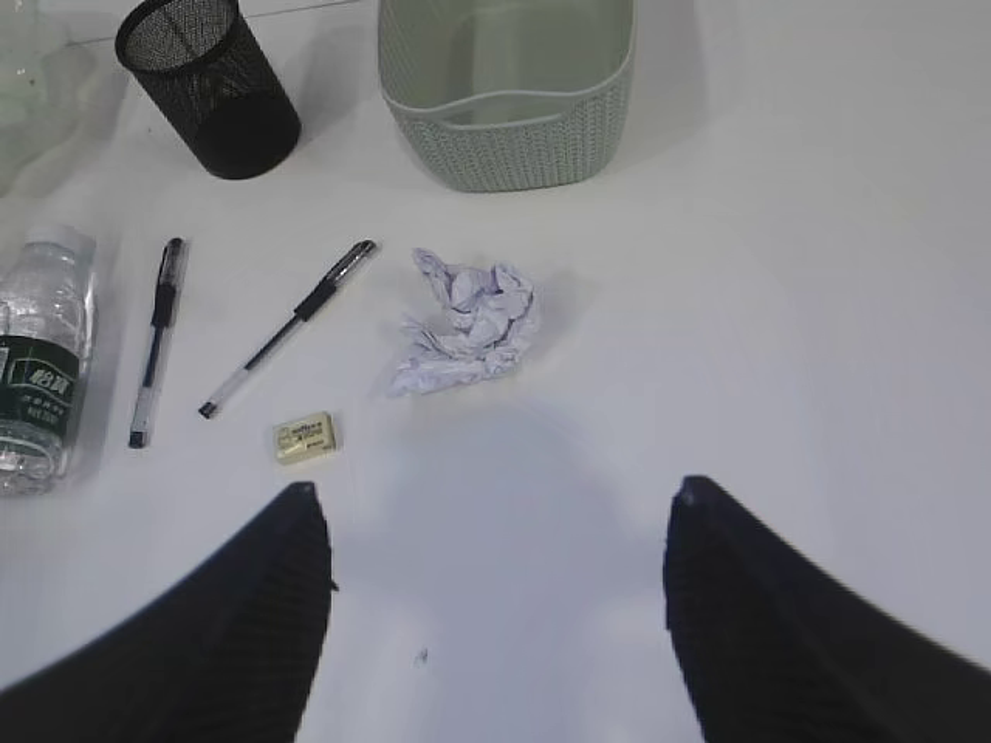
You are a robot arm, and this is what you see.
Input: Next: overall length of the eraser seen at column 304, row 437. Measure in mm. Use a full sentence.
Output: Measured along its longest side, the eraser seen at column 304, row 437 is about 34 millimetres.
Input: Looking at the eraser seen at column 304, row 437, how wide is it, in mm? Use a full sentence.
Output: To fit around the eraser seen at column 304, row 437, the fingers should spread 24 millimetres.
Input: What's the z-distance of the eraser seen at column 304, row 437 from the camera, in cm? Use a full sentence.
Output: From the viewpoint of this photo, the eraser seen at column 304, row 437 is 43.5 centimetres away.
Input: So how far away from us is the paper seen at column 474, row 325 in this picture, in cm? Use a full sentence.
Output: In camera coordinates, the paper seen at column 474, row 325 has a depth of 43.2 centimetres.
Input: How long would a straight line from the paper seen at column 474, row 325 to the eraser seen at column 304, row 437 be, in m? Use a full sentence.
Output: As the crow flies, the paper seen at column 474, row 325 to the eraser seen at column 304, row 437 is 0.116 metres.
